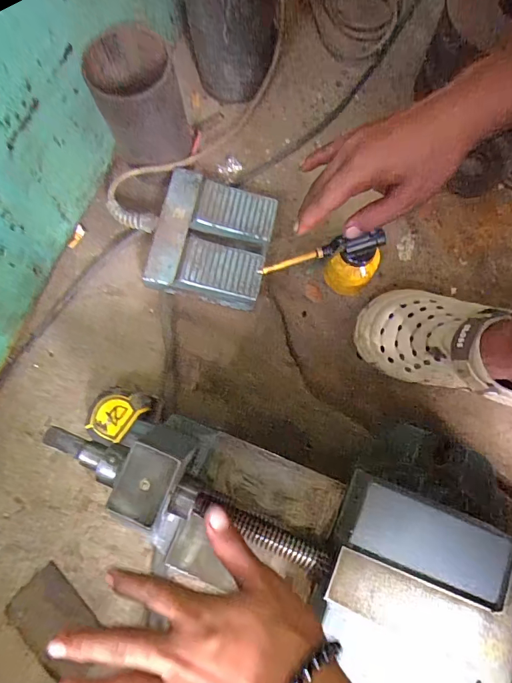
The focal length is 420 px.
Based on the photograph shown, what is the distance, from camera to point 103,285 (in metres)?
0.606

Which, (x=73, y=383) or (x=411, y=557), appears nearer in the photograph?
(x=411, y=557)

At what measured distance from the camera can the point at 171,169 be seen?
0.606 m

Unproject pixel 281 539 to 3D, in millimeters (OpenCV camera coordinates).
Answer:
(21, 168, 358)

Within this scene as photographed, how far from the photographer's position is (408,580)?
1.073 feet

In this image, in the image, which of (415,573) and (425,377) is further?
(425,377)

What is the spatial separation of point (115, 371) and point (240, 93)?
485mm

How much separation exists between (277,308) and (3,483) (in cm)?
42.1

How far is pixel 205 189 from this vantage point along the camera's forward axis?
584 millimetres

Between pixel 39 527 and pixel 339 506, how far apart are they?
0.380 m

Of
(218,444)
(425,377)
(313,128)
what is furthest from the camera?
(313,128)

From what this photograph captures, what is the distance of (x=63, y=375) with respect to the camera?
56.9cm

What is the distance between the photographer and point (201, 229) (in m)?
0.596

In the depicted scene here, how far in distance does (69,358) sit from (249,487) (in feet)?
1.072

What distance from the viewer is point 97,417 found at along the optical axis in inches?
20.06

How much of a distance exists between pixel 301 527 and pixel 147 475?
0.146m

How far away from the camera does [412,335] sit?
0.516 metres

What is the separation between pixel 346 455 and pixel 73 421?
0.357 m

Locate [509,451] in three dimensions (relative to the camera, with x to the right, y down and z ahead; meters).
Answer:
(0.318, 0.138, 0.530)

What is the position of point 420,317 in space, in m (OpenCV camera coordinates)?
(0.204, -0.029, 0.523)

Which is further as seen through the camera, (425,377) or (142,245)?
(142,245)

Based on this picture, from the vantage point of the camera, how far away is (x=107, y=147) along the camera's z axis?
0.616 m

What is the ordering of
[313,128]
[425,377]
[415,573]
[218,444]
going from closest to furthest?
[415,573] → [218,444] → [425,377] → [313,128]
